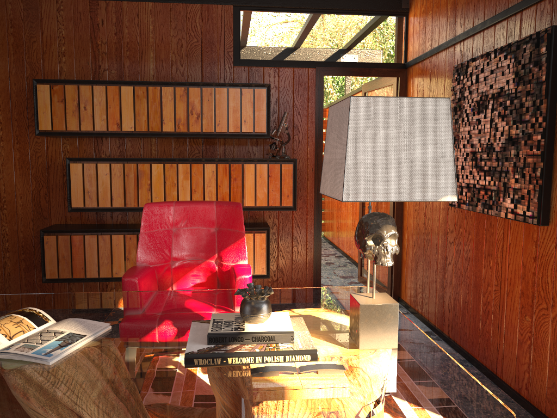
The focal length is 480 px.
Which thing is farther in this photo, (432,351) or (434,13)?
(434,13)

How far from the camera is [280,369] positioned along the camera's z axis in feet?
3.94

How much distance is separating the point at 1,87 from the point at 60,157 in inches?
25.6

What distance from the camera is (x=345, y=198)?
4.13 ft

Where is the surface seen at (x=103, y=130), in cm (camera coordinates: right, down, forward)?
(-125, -55, 343)

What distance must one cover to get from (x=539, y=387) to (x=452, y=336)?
884 mm

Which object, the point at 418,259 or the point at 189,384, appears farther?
the point at 418,259

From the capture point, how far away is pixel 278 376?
1.19 meters

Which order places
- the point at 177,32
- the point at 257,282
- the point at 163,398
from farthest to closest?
the point at 257,282
the point at 177,32
the point at 163,398

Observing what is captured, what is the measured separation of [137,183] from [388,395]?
2.73 m

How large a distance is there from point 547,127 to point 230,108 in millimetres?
2076

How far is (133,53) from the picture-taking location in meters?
3.67

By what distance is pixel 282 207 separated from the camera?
3.62m

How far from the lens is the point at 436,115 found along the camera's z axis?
4.19ft

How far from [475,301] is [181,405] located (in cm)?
221

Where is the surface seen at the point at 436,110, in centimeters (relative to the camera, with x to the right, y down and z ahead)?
(42, -26, 128)

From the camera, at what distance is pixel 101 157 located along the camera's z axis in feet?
12.2

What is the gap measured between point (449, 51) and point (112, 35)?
2.44m

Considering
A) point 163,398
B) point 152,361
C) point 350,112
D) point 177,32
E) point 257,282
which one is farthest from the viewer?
point 257,282

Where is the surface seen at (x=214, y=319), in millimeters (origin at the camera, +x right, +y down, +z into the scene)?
(-199, 345, 1503)

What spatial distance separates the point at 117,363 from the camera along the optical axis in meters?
1.34

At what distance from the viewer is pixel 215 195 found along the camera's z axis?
139 inches

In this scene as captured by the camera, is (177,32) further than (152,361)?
Yes
